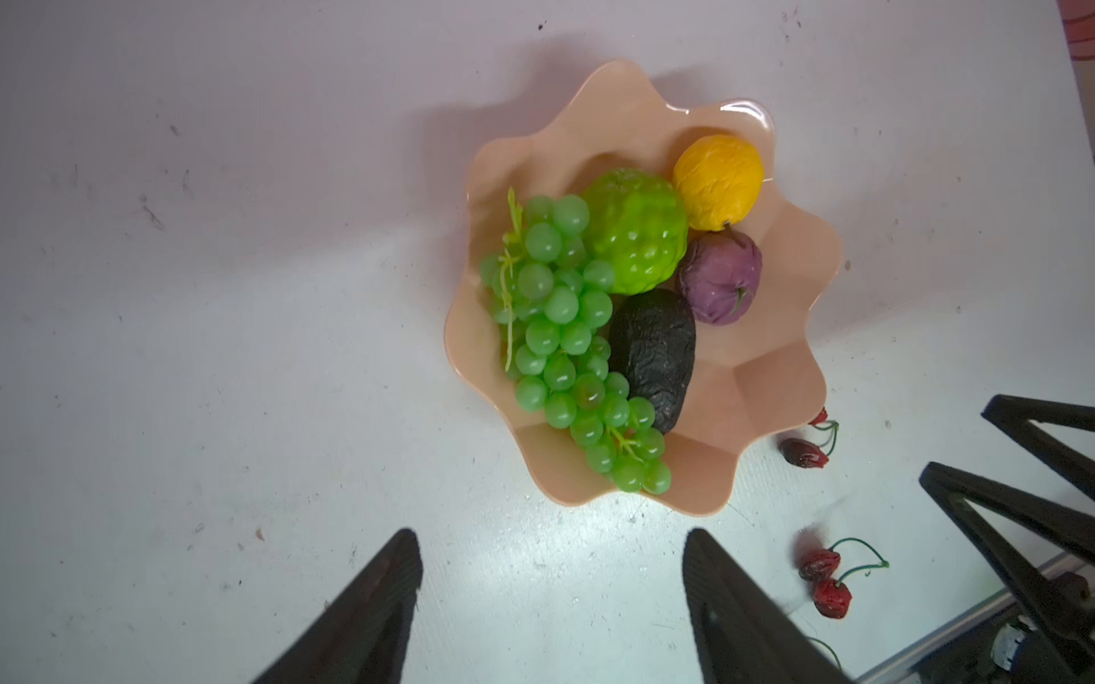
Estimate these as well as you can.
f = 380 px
Determine the 3D coordinates of the dark avocado in the camera frame, defined as x right, y down, z forward, and express them in centimetres.
(6.3, 1.0, 23.5)
Give me the signed offset of the bumpy lime-green ball from the camera along each of the axes x right, y down, z forward, in centimetres.
(4.9, -5.2, 21.5)
